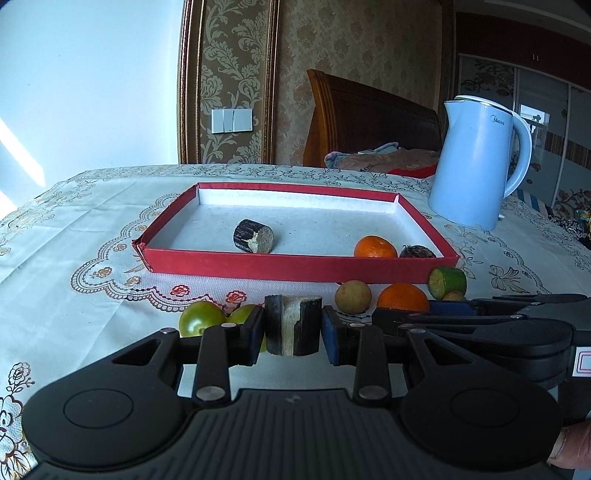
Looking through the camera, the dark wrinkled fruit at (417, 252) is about 26.9 cm away.
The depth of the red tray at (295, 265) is 24.3 cm.
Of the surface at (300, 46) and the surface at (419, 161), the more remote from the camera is the surface at (419, 161).
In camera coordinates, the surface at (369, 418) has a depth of 5.1 cm.
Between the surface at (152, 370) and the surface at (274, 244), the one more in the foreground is the surface at (152, 370).
